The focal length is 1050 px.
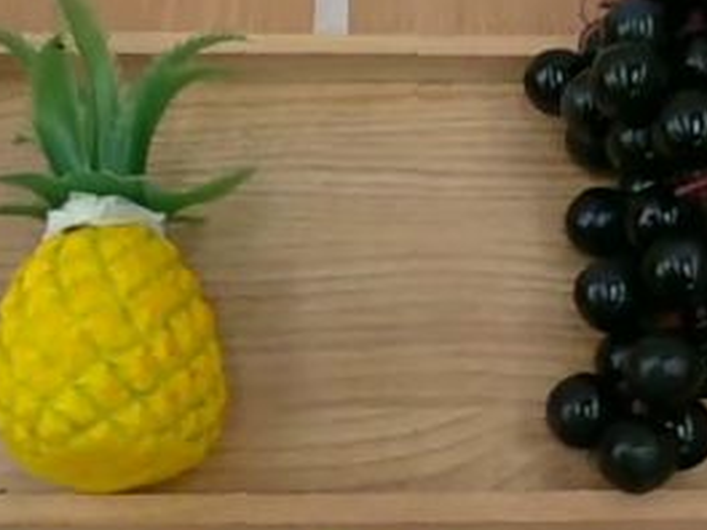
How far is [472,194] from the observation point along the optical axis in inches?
13.00

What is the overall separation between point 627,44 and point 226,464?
0.521ft

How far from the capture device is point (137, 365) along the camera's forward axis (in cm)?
24.8

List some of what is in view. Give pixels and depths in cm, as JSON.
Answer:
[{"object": "pineapple", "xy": [108, 354], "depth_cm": 24.7}, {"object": "tray", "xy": [314, 512], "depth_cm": 27.3}]

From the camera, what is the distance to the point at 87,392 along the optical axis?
0.245 metres

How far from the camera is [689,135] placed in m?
0.266

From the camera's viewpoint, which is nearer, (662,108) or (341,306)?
(662,108)

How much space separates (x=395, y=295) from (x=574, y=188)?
0.068 metres

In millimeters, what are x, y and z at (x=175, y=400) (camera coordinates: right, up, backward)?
(-42, -33, -252)

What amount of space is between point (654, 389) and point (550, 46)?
12.6 cm

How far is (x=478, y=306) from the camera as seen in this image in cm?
31.2

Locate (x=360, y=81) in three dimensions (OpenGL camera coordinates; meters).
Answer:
(0.003, 0.060, -0.350)

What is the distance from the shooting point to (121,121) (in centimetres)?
28.6

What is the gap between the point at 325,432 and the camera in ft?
0.972

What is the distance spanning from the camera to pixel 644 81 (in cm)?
27.2

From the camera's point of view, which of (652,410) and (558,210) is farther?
(558,210)

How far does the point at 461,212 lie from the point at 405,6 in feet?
0.301

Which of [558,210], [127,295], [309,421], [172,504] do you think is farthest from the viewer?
[558,210]
